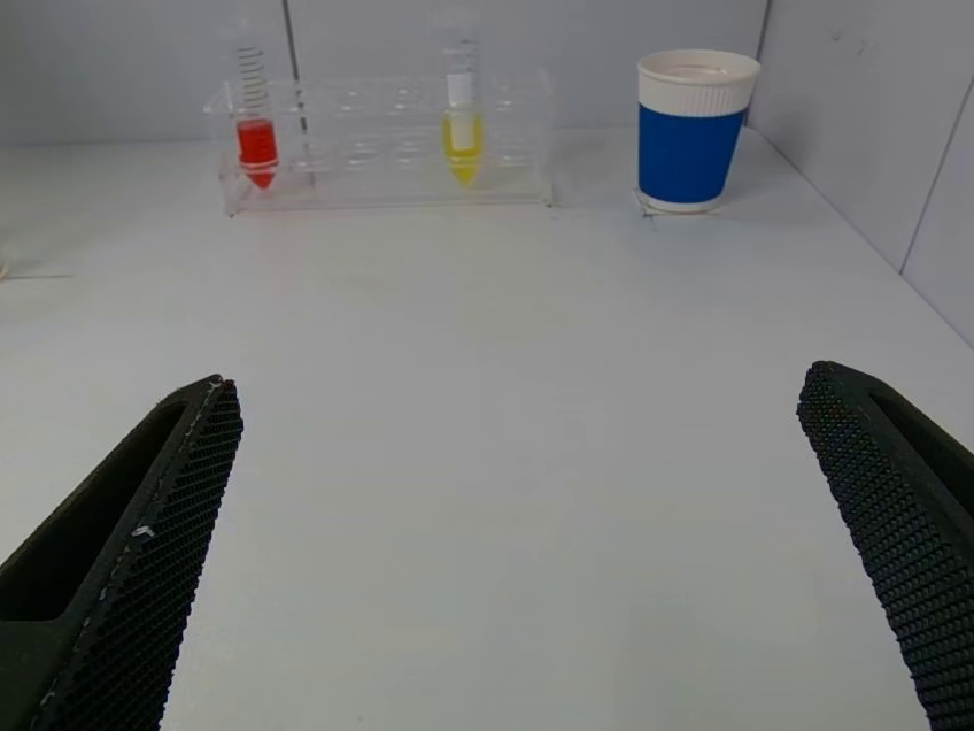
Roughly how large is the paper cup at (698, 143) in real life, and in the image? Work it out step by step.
True span ≈ 10.9 cm
Edge pixels: (698, 49), (698, 210)
Span in pixels = 210 - 49 = 161 px
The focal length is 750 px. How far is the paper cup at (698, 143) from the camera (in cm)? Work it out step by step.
Depth = focal length * true span / span in pixels = 750 * 10.9 / 161 = 50.8 cm
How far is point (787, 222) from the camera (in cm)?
50.3
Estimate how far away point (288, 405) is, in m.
0.362
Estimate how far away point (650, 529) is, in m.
0.292
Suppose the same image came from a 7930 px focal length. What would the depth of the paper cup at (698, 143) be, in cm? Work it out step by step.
Depth = focal length * true span / span in pixels = 7930 * 10.9 / 161 = 536.9 cm
